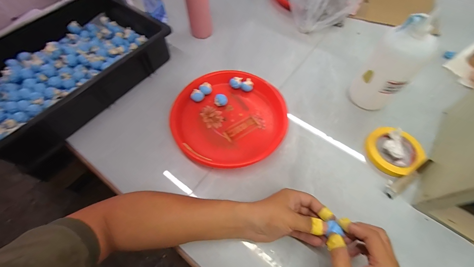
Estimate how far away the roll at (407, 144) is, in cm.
45.0
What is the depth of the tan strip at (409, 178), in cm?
41.9
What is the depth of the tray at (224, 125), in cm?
49.1
